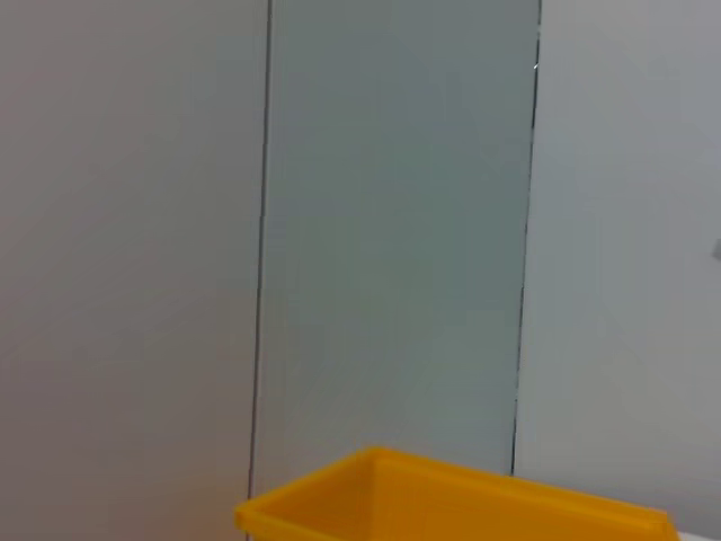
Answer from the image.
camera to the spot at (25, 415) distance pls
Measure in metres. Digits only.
0.327

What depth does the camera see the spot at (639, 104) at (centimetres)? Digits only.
72.0

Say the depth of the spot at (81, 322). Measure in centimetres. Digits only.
34.7

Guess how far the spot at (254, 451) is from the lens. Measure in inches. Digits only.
17.5

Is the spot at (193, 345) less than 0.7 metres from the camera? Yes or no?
yes

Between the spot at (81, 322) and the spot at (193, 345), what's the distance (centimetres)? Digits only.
7.2

